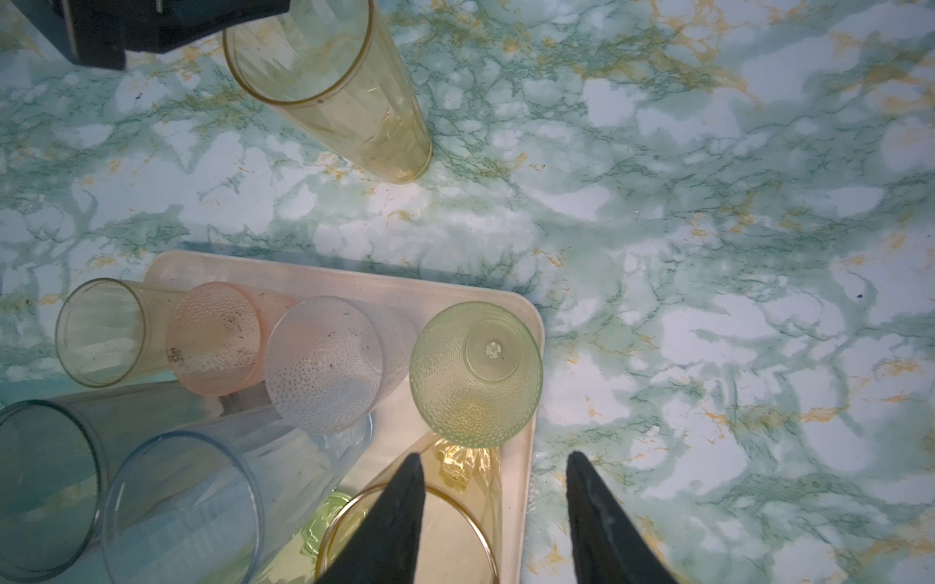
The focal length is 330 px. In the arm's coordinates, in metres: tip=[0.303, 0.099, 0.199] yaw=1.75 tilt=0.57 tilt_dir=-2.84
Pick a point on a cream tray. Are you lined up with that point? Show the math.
Cream tray: at (354, 279)
Spot straight below the gripper: (502, 396)
Offset right in the picture ≈ -0.137 m
Offset up in the picture ≈ 0.075 m
Picture right, in the arm's axes = (cos(yaw), sin(yaw)) = (cos(1.75), sin(1.75)) = (-0.178, 0.984)
Picture up, in the arm's axes = (-sin(yaw), cos(yaw)) = (-0.984, -0.178)
Move = offset right × picture right + offset up × picture up = -0.137 × (-0.178, 0.984) + 0.075 × (-0.984, -0.178) = (-0.049, -0.148) m
New position = tip + move = (0.303, 0.099) + (-0.049, -0.148) = (0.254, -0.049) m
Length of the move = √((-0.049)² + (-0.148)²) = 0.156 m
Lined up (within 0.02 m)? 0.156 ≥ 0.02, so no
